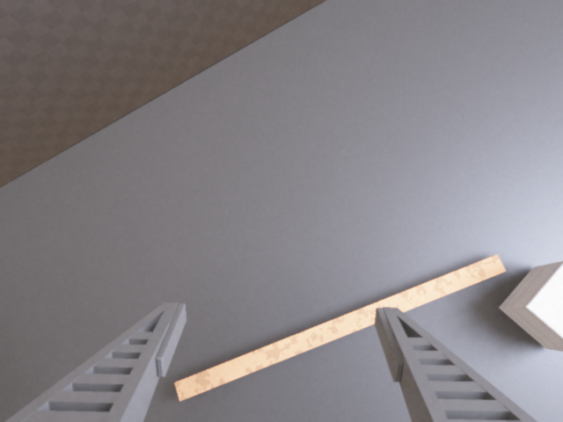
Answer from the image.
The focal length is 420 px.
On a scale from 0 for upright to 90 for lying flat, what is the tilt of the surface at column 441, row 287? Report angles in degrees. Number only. 90
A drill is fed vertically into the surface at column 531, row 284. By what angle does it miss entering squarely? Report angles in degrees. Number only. 90
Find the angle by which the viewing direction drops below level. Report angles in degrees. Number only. 76
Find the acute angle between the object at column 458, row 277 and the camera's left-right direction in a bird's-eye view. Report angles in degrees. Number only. 21
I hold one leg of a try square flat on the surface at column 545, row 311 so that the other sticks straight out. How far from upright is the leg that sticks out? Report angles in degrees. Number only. 0
